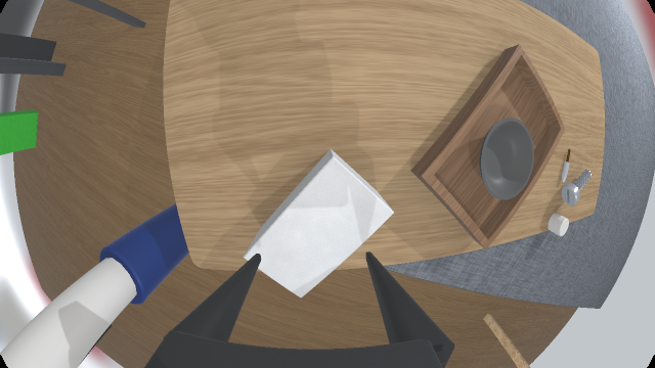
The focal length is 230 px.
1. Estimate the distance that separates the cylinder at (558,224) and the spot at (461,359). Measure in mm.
2456
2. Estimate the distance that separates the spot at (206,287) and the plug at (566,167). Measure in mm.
1706
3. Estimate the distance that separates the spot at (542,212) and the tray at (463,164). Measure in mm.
164
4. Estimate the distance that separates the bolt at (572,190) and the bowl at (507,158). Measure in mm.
137
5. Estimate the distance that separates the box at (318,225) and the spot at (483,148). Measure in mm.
145
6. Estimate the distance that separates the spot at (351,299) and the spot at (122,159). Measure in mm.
1714
